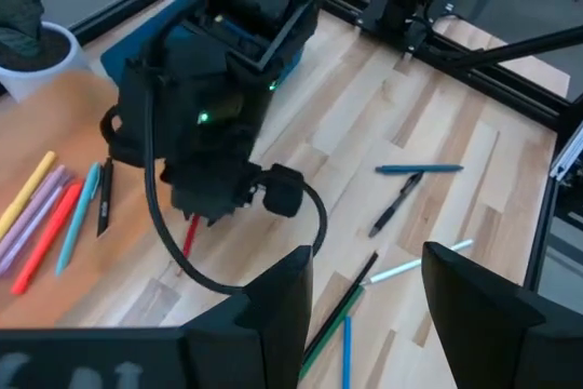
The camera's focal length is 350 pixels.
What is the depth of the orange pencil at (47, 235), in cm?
35.8
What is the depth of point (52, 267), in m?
0.37
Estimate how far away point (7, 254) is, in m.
0.36
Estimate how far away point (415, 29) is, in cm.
63.8
